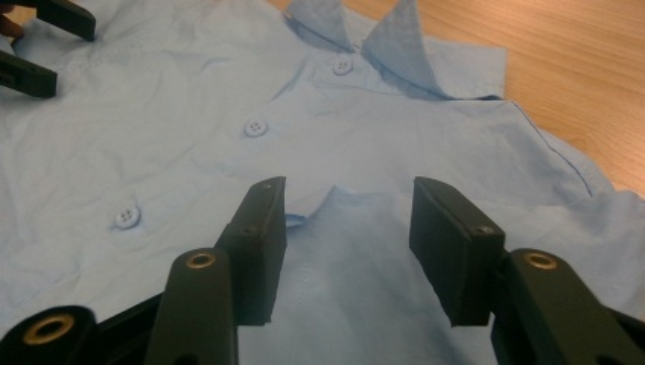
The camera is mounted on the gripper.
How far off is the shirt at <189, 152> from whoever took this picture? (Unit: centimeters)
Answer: Depth: 18 centimeters.
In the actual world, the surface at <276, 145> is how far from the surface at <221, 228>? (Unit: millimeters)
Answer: They're about 51 millimeters apart.
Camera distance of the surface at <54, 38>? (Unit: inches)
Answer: About 11 inches.
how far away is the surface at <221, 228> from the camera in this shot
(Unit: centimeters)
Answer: Approximately 15 centimeters.
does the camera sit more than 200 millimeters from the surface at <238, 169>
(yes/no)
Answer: No
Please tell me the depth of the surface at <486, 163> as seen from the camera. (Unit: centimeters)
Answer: Its depth is about 15 centimeters.
